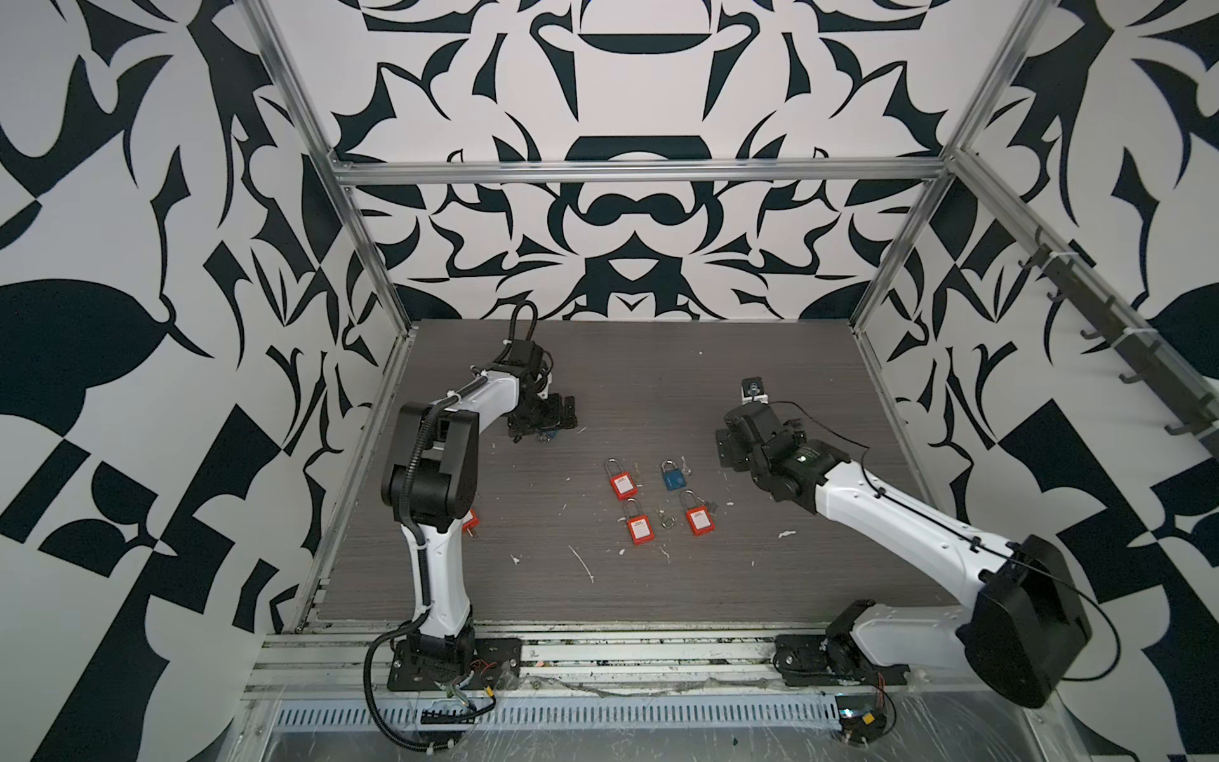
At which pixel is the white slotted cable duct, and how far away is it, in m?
(750, 709), 0.718 m
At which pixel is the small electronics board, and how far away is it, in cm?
(857, 714), 72.2 cm
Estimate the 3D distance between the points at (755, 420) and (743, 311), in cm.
69.4
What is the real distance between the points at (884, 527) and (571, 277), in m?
0.869
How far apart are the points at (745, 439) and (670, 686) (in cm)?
40.9
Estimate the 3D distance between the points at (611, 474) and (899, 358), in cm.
74.5
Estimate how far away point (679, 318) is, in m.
1.281
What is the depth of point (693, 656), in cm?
76.7
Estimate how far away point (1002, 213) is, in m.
0.805
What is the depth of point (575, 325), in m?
1.261
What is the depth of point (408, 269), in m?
1.152
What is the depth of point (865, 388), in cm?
114.2
